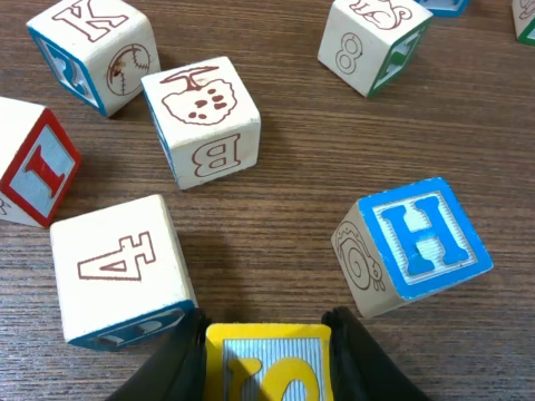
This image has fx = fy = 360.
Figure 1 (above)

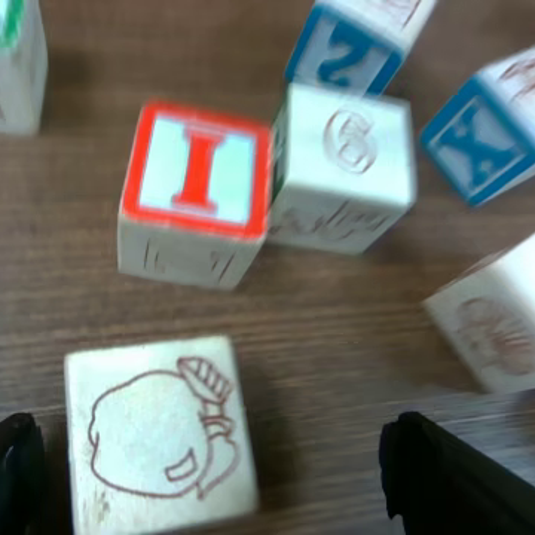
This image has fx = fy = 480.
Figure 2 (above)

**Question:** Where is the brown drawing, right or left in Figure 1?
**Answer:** left

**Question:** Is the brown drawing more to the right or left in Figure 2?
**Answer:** left

